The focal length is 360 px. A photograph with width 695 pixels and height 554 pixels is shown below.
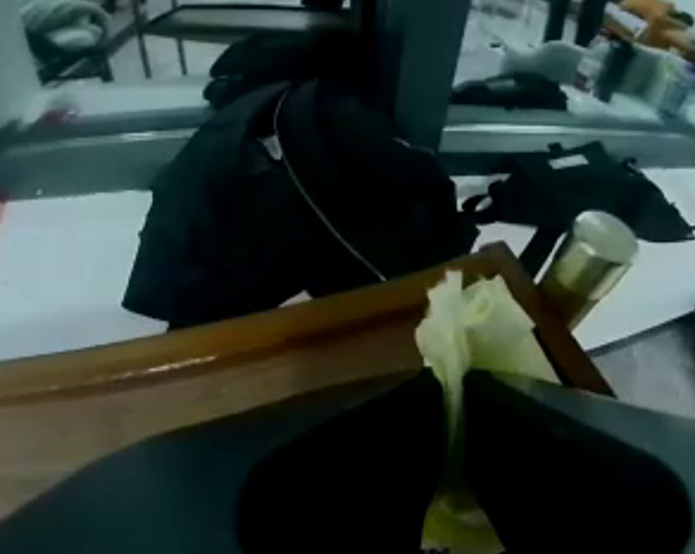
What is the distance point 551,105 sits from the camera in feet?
2.321

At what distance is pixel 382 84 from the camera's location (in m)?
0.467

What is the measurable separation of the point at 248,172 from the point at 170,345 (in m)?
0.309

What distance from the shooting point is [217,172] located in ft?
1.302

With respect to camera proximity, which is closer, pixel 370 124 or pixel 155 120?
pixel 370 124

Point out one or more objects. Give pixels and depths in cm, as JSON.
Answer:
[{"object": "cloth", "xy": [472, 329], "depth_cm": 10.5}]

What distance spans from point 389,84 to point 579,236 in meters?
0.420

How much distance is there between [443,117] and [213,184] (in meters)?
0.306

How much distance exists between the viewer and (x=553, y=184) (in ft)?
1.627

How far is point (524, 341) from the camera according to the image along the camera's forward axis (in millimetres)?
107

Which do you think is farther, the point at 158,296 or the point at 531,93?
the point at 531,93

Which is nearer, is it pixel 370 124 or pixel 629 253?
pixel 629 253

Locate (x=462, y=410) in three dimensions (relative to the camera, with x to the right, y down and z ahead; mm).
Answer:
(33, 41, 105)

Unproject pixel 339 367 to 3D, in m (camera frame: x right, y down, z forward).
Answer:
(-0.003, 0.032, 0.129)

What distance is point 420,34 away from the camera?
13.73 inches

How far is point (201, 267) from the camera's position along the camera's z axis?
413mm

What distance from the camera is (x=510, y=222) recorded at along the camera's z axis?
1.703ft

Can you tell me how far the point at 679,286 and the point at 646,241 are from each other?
0.333 ft
